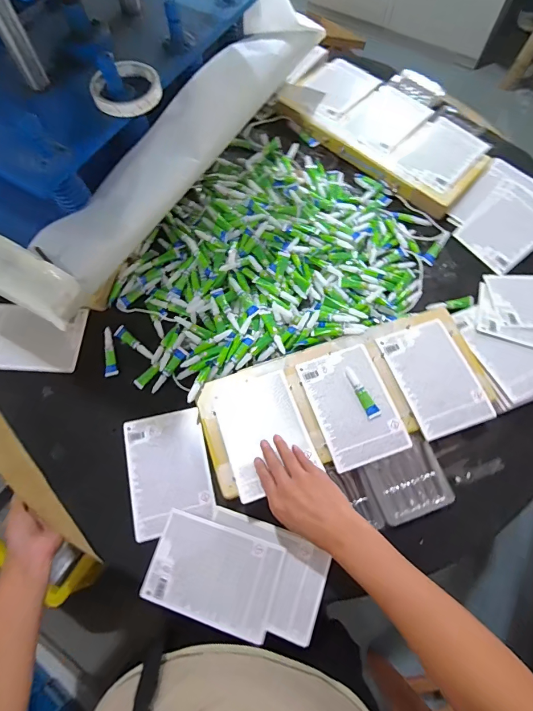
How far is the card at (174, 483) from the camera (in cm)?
56.4
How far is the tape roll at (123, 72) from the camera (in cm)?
52.0
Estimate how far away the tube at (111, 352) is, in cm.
63.0
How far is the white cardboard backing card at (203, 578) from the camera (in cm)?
51.2
